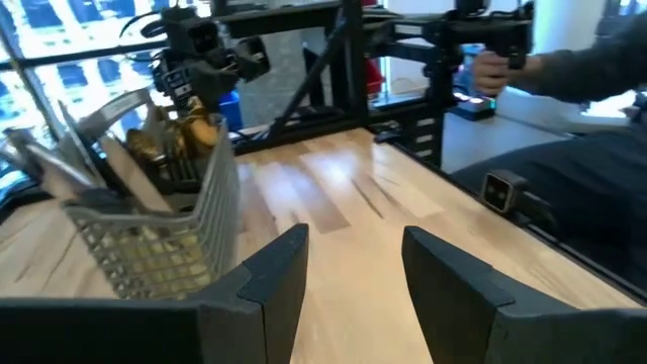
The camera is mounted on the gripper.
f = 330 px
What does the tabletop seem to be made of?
The tabletop seems to be made of light-coloured wood.
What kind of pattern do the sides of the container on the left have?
Its sides have a grid-like pattern of small openings.
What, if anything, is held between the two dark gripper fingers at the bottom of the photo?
Nothing is held between the gripper fingers; they are open and empty.
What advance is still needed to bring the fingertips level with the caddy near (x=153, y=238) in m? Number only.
0.137
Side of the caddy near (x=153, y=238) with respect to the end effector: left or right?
left
